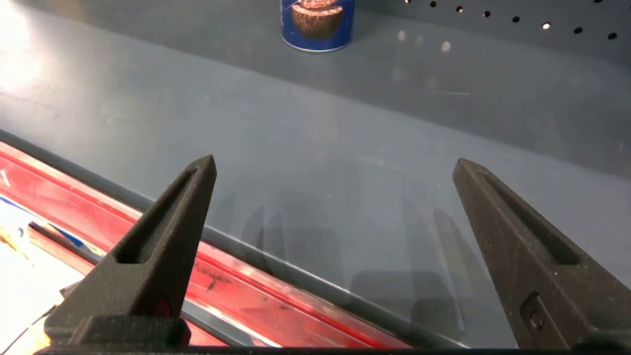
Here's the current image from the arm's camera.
Now determine: the spot at [380, 40] or the spot at [323, 195], which is farther from the camera?
Answer:
the spot at [380, 40]
Now determine: the spot at [548, 181] or the spot at [553, 310], which is farther from the camera?
Answer:
the spot at [548, 181]
Now determine: the spot at [390, 192] or the spot at [538, 46], which is farther from the camera?
Answer:
the spot at [538, 46]
Distance of the spot at [538, 71] from the lens? (Unit: inches)
Answer:
~10.9 in
Find the distance between the spot at [380, 40] and the spot at [548, 181]. (Unit: inches)
Answer:
~7.4 in
